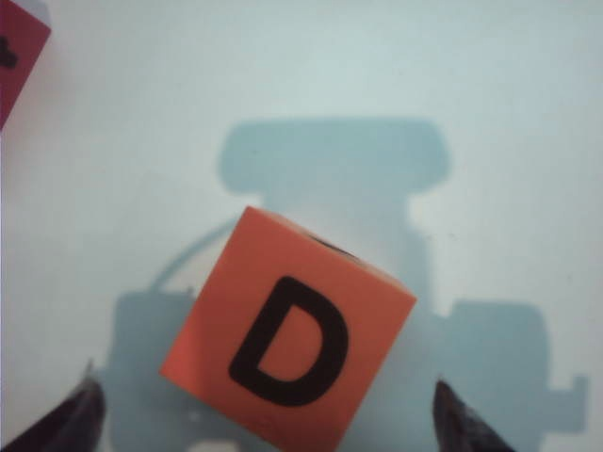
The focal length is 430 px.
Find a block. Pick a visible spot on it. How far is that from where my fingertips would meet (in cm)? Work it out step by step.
Where the fingertips would meet: pixel (266, 391), depth ≈ 9.6 cm
Block: pixel (292, 327), depth ≈ 11.2 cm
Ahead = object depth - fingertip depth = 11.2 - 9.6 = 1.6 cm
Right of the fingertips ≈ 0.5 cm
Down from the fingertips ≈ -1.0 cm
Distance = √(ahead² + right² + down²) = √(1.6² + 0.5² + (-1.0)²) = 2.0 cm
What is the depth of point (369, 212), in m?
0.161
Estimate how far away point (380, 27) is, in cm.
16.3
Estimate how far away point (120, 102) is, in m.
0.172
